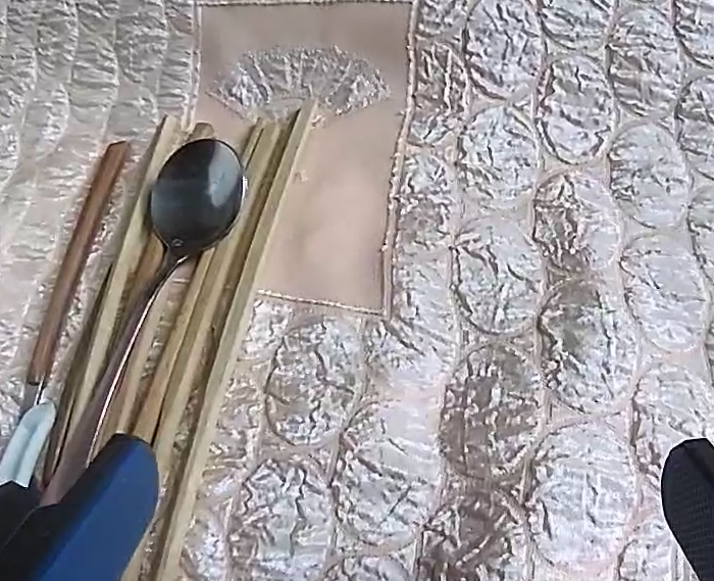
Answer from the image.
Q1. Which of the metal spoon seen at column 196, row 193 and pixel column 367, row 492 is at the greater distance from the camera? Answer in JSON.
A1. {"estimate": "metal spoon seen at column 196, row 193"}

Q2. Which of the white ceramic spoon seen at column 29, row 447 and pixel column 74, row 112 is at the greater distance from the camera? Answer in JSON.
A2. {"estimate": "pixel column 74, row 112"}

Q3. What's the straight distance from pixel column 572, row 352 over to the quilted pink tablecloth seen at column 599, row 253 (cm)? Roughly is fine. Answer in JSON.
A3. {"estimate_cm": 4}

Q4. Need depth of the quilted pink tablecloth seen at column 599, row 253 from the camera. (Unit: cm) Roughly is fine. Answer in JSON.
A4. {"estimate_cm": 20}

Q5. How far is the metal spoon seen at column 196, row 193 to pixel column 641, row 106 (cm)? Roughly is fine. Answer in JSON.
A5. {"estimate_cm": 17}

Q6. Depth to pixel column 572, row 352, please. (Unit: cm) Roughly is fine. Answer in JSON.
A6. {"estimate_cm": 18}

Q7. How far do you reckon pixel column 378, row 527 is from the white ceramic spoon seen at column 29, row 447 (cm)? Roughly is fine. Answer in JSON.
A7. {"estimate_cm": 13}

Q8. Need the farther of pixel column 641, row 106 and pixel column 378, row 527 from the camera. Answer in JSON.
A8. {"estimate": "pixel column 641, row 106"}

